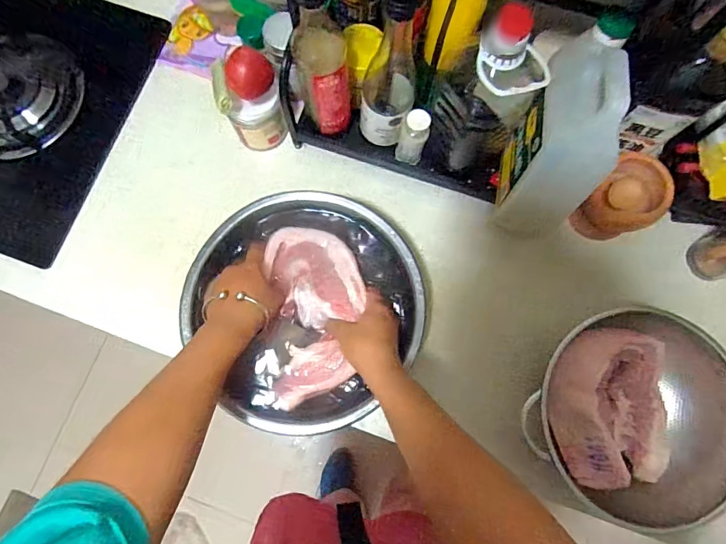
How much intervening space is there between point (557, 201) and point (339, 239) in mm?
270

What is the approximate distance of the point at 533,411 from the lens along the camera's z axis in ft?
1.674

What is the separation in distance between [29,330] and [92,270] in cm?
167.8

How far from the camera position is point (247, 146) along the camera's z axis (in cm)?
66.2

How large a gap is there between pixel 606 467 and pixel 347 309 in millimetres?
363

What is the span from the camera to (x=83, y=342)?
2.088 m

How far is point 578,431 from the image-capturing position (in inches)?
20.66

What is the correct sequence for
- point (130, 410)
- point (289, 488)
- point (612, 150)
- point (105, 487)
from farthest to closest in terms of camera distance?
1. point (289, 488)
2. point (612, 150)
3. point (130, 410)
4. point (105, 487)

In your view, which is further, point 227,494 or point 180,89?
point 227,494

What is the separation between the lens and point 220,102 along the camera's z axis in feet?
1.818

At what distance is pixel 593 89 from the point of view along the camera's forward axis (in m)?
0.432

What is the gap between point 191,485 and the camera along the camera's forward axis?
4.122 feet

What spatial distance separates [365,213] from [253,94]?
0.691ft

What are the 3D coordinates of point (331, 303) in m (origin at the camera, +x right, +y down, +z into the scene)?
(-0.039, 0.038, 0.528)

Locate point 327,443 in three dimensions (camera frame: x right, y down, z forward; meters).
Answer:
(-0.107, 0.521, 1.314)

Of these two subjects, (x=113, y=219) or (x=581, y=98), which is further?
(x=113, y=219)

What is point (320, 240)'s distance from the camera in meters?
0.574

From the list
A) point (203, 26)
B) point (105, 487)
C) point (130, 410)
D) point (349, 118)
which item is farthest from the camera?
point (203, 26)

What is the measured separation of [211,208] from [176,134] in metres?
0.123

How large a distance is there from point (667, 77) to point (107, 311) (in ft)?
2.527

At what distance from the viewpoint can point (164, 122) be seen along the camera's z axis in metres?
0.664

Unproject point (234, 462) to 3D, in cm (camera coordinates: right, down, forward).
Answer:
(-38.4, 57.0, 129.6)

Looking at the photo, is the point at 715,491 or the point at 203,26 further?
the point at 203,26
